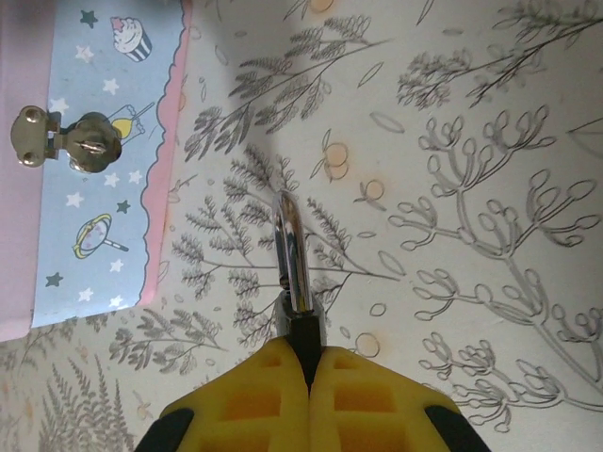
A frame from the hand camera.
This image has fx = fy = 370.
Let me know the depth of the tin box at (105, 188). ~16.8 cm.
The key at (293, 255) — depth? ~8.9 cm.
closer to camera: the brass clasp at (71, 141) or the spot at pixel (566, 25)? The spot at pixel (566, 25).
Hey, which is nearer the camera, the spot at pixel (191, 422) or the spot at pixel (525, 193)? The spot at pixel (191, 422).
